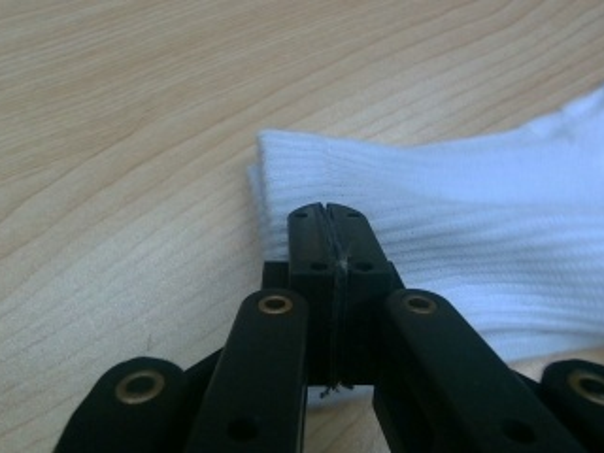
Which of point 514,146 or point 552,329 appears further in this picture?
point 514,146

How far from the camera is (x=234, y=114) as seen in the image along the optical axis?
14.7 centimetres

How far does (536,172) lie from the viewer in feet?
0.40

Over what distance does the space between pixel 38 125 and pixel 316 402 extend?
134 mm

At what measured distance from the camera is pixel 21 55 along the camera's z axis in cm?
15.8

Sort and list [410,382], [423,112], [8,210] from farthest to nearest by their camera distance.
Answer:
[423,112] > [8,210] > [410,382]

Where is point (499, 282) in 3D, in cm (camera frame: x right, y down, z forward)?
(4.9, 1.4, 10.5)

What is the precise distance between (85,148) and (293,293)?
0.10 m

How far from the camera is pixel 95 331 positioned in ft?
0.37

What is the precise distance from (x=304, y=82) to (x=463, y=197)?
75 mm

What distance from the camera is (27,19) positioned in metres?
0.17

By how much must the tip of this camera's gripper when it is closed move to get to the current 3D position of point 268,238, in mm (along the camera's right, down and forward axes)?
(-14, -4, 1)

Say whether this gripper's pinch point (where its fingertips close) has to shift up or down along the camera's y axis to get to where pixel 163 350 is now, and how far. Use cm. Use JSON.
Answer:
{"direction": "down", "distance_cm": 2.7}

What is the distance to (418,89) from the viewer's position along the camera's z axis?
0.15 m

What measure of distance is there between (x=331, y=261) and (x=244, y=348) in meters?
0.03

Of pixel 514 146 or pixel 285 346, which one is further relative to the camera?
pixel 514 146

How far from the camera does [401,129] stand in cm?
14.6

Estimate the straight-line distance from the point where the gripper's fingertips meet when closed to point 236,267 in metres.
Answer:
0.03

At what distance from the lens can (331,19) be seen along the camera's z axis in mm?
169

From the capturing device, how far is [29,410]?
103mm

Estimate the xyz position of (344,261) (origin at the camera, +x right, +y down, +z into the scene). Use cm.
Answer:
(0.8, 0.7, 8.1)

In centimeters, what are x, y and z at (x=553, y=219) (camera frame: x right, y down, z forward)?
(6.5, -0.2, 10.8)

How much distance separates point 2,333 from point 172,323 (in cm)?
4.8

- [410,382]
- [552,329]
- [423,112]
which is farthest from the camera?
[423,112]

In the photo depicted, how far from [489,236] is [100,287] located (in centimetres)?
10.9

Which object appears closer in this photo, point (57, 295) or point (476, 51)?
point (57, 295)

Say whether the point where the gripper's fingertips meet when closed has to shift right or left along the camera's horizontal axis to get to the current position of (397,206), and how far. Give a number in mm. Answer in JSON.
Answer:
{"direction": "right", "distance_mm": 21}
